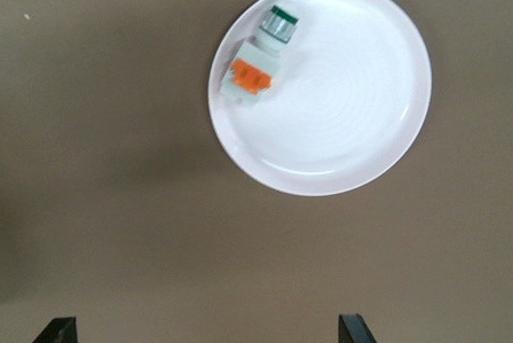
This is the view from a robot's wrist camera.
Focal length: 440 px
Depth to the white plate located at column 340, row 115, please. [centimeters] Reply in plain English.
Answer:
The depth is 39.0 cm.
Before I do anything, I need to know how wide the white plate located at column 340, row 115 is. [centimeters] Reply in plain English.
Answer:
Somewhere near 18.5 cm.
